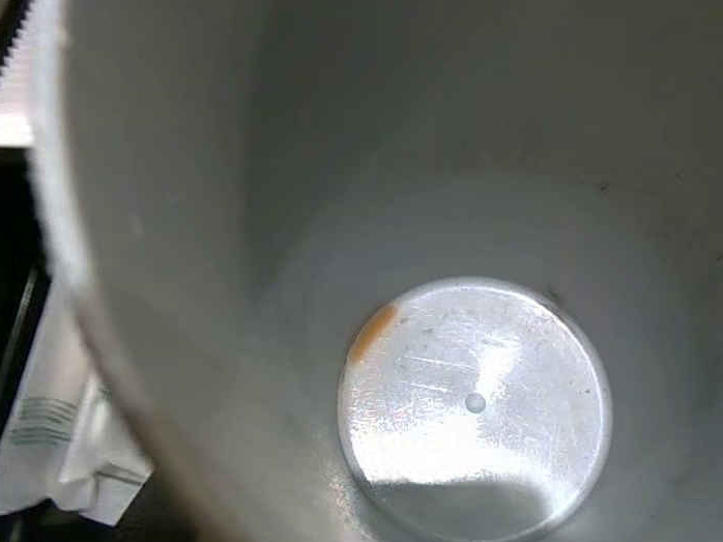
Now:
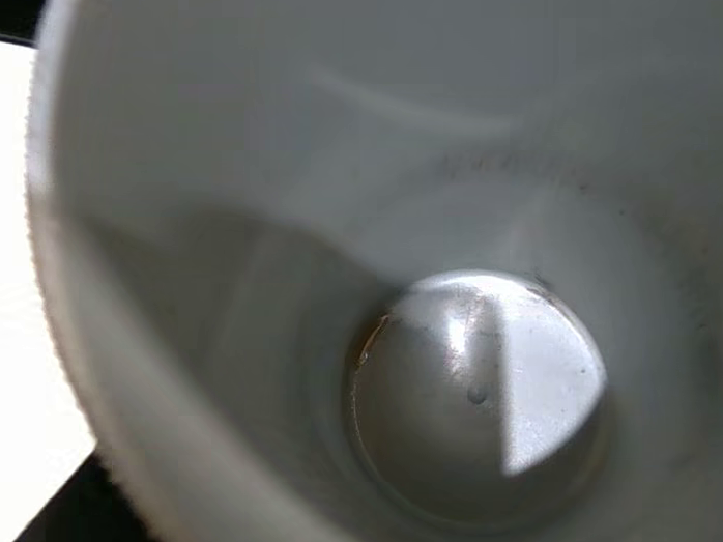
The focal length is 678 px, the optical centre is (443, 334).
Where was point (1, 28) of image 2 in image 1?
out of view
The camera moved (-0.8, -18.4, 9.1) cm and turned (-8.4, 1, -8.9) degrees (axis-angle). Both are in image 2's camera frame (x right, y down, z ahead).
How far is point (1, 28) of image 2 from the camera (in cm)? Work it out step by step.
Match in image 1: out of view, so can't triangulate
Estimated depth ≈ 18.0 cm
